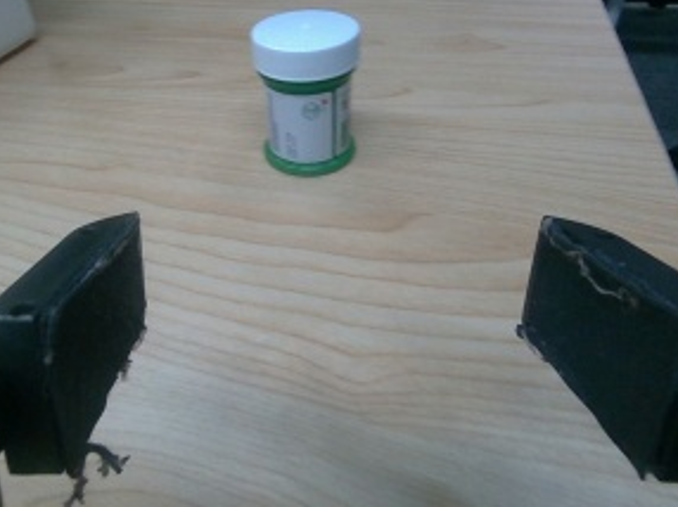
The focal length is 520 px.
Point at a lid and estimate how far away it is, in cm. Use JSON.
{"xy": [306, 39], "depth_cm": 18.3}
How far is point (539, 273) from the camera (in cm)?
8.9
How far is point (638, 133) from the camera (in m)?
0.219
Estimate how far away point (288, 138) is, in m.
0.204
